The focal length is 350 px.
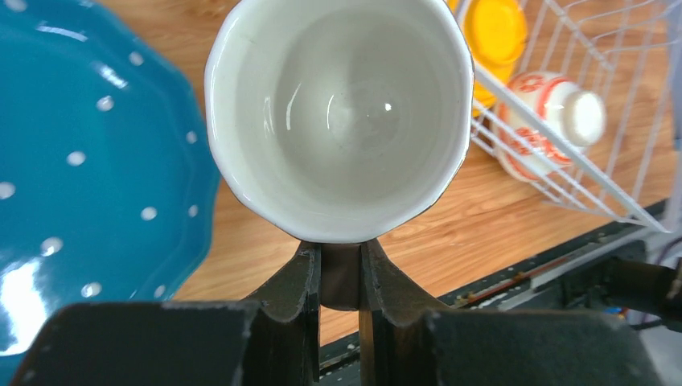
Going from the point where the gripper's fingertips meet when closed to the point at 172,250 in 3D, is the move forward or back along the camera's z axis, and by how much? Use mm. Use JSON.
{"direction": "forward", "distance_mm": 47}

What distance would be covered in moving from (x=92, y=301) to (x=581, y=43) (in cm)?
57.4

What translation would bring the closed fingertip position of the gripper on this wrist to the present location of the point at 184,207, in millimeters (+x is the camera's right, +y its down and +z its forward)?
(-93, -11, 52)

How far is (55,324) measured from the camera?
1.32 inches

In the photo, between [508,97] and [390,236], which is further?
[390,236]

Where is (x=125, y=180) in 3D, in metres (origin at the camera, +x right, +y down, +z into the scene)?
(-0.123, -0.009, 0.190)

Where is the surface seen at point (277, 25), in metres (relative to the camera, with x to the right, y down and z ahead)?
(-0.021, -0.051, 0.103)

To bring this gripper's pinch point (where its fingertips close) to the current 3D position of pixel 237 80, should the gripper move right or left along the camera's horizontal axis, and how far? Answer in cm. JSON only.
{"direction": "left", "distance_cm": 3.1}

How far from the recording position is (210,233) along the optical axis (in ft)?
0.657

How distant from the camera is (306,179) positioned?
0.123 metres

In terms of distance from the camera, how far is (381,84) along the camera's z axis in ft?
0.405

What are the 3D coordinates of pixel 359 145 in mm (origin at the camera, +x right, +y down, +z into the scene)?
(5, -19, 130)

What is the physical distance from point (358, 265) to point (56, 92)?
7.12 inches

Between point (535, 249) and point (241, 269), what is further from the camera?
point (535, 249)

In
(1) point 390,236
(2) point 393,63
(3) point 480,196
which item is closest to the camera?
(2) point 393,63

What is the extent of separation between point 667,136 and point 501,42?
48.0 centimetres

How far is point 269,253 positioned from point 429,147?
189mm

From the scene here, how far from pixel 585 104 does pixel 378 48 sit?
28.0 centimetres

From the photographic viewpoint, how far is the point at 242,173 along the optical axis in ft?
0.340

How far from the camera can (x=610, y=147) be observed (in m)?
0.481

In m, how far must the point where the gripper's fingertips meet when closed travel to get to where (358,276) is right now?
0.029

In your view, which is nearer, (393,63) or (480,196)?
(393,63)

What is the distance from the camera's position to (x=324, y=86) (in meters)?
0.126

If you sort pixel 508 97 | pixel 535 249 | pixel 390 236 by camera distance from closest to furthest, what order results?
pixel 508 97 < pixel 390 236 < pixel 535 249

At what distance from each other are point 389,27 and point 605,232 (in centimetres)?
52.2

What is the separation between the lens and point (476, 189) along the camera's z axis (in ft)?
1.201

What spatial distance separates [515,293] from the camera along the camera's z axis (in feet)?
1.308
